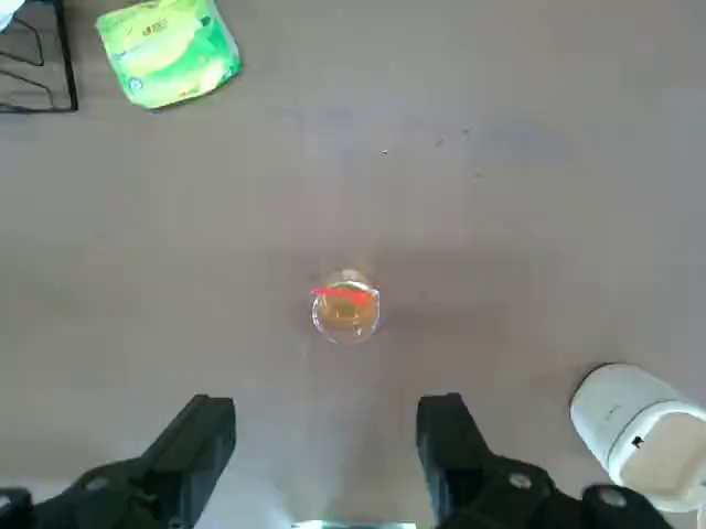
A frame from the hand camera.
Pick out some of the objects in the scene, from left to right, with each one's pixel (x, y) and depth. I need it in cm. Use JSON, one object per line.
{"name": "black wire rack", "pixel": [36, 75], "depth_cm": 54.4}
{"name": "green tissue pack", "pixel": [161, 53], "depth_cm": 47.9}
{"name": "clear glass cup", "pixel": [345, 310], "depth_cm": 55.7}
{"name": "white trash can", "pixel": [648, 436], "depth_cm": 49.4}

